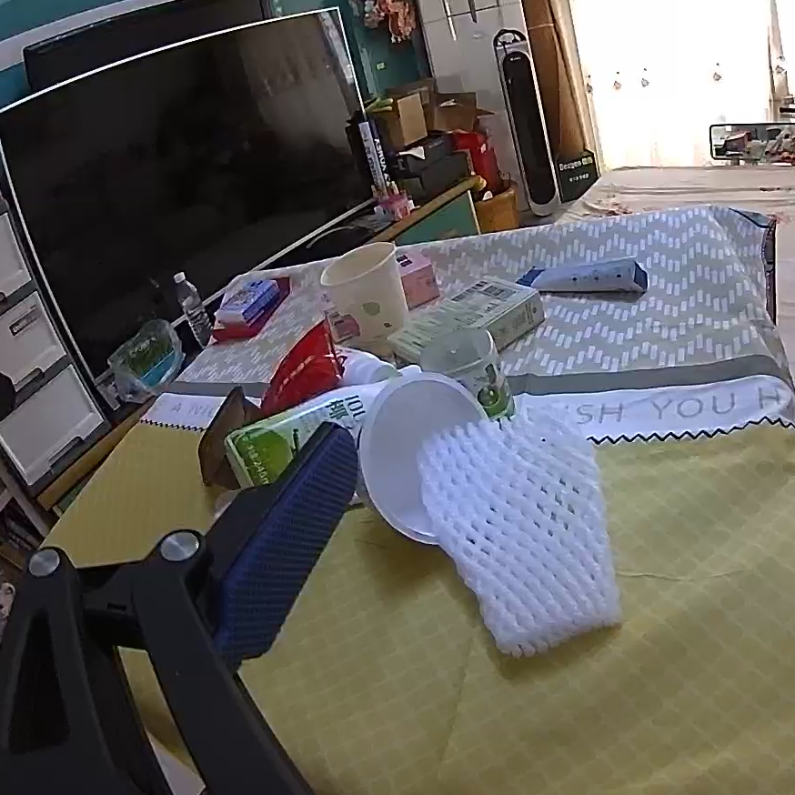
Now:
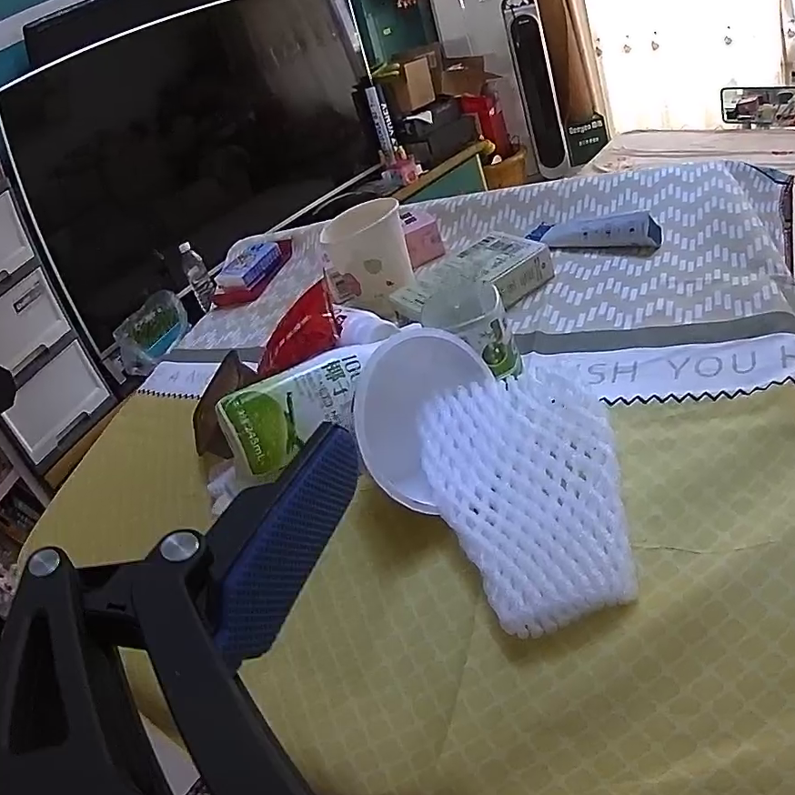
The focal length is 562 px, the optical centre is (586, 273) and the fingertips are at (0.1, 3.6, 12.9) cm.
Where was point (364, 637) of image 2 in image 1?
[368, 654]
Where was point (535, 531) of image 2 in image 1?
[528, 560]
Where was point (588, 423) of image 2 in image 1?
[576, 461]
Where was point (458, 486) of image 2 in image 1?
[456, 518]
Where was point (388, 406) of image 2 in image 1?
[391, 444]
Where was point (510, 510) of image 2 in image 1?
[505, 541]
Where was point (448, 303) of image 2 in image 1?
[446, 348]
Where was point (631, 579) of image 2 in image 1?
[616, 604]
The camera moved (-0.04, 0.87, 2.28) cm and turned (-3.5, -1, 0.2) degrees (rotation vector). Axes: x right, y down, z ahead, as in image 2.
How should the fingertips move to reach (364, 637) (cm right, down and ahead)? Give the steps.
Match in image 1: (368, 654)
Lens distortion: too large to triangulate
Depth ~ 20.7 cm
Right of the camera ~ -10.4 cm
Down from the camera ~ 17.0 cm
From the fingertips = (right, down, depth) - fingertips = (-10.4, 17.0, 20.7) - (0.1, 3.6, 12.9) = (-10.5, 13.4, 7.8) cm
Would closing now pinch that exact spot? no
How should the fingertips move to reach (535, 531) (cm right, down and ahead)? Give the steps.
Match in image 1: (528, 560)
Lens distortion: too large to triangulate
Depth ~ 22.7 cm
Right of the camera ~ -2.2 cm
Down from the camera ~ 11.3 cm
From the fingertips = (right, down, depth) - fingertips = (-2.2, 11.3, 22.7) - (0.1, 3.6, 12.9) = (-2.3, 7.7, 9.8) cm
Would closing now pinch that exact spot? no
